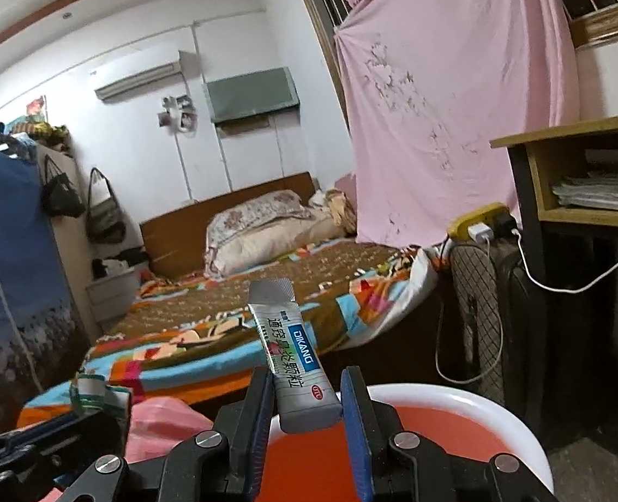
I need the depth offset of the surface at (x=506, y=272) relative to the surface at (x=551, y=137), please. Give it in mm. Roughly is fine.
213 millimetres

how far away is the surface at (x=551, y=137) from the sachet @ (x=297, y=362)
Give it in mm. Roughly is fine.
503 millimetres

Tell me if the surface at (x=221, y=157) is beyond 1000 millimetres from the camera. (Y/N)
Y

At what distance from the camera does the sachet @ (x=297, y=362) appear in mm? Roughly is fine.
123 millimetres

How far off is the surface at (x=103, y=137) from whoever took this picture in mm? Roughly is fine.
2370 millimetres

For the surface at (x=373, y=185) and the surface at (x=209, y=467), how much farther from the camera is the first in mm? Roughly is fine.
1687 millimetres

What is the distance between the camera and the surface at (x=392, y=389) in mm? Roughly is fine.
313 millimetres

